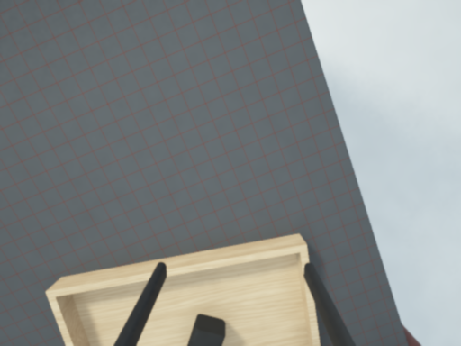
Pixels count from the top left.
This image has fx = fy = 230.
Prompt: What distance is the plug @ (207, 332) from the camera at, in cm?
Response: Roughly 22.5 centimeters.

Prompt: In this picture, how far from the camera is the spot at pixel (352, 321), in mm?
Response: Around 255 millimeters.

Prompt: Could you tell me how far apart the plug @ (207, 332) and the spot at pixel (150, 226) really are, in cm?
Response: Roughly 11.6 centimeters.

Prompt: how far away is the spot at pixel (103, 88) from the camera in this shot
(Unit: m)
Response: 0.205 meters or so.

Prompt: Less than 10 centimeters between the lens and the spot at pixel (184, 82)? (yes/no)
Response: no

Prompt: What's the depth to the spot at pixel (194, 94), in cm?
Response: 20.8 centimeters from the camera.

